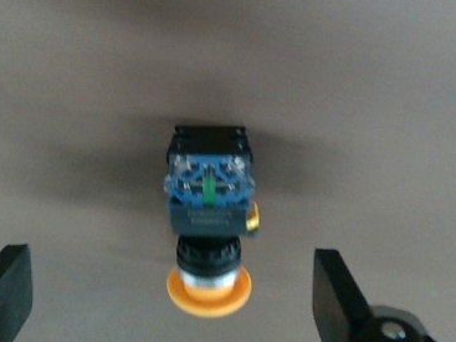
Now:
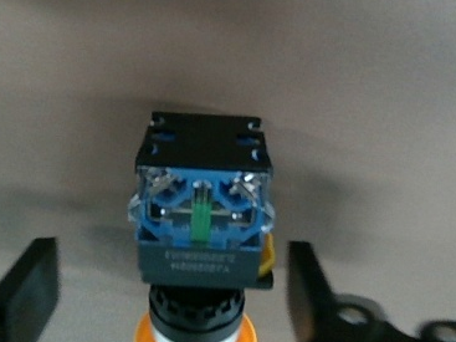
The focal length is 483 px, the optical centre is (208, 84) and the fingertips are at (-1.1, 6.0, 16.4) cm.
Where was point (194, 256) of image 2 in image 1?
[206, 213]
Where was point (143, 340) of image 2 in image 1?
[173, 278]
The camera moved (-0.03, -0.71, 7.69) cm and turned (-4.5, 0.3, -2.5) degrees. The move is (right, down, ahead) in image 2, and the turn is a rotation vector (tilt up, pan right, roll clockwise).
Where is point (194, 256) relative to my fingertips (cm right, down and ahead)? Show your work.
In image 1: (206, 213)
Lens distortion: small
Corrected for the turn = (206, 213) rotated by (4.5, -0.3, 2.5) degrees = (199, 173)
Parallax in y = 173 - 256 = -83 px
Pixels from centre = 173 - 84 = 89 px
Depth = (focal length * move down - pixels from centre * move ahead) / parallax = (483 * (-0.71) - 89 * 7.69) / (-83) = (-342.93 - 684.41) / (-83) = -1027.34 / (-83) = 12.4 cm
Right of the camera = (x - centre x) * depth / focal length = (194 - 208) * 12.4 / 483 = -0.4 cm
Down from the camera = (y - centre y) * depth / focal length = (256 - 84) * 12.4 / 483 = 4.4 cm
From the fingertips = (right, down, depth) - fingertips = (-0.4, 4.4, 12.4) - (-1.1, 6.0, 16.4) = (0.7, -1.6, -4.0) cm
Between the fingers? no
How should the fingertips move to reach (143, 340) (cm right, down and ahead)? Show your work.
In image 1: (173, 278)
Lens distortion: small
Corrected for the turn = (173, 278) rotated by (4.5, -0.3, 2.5) degrees = (164, 234)
Parallax in y = 234 - 340 = -106 px
Pixels from centre = 234 - 84 = 150 px
Depth = (focal length * move down - pixels from centre * move ahead) / parallax = (483 * (-0.71) - 150 * 7.69) / (-106) = (-342.93 - 1153.5) / (-106) = -1496.43 / (-106) = 14.1 cm
Right of the camera = (x - centre x) * depth / focal length = (143 - 208) * 14.1 / 483 = -1.9 cm
Down from the camera = (y - centre y) * depth / focal length = (340 - 84) * 14.1 / 483 = 7.5 cm
From the fingertips = (right, down, depth) - fingertips = (-1.9, 7.5, 14.1) - (-1.1, 6.0, 16.4) = (-0.8, 1.5, -2.3) cm
Between the fingers? maybe
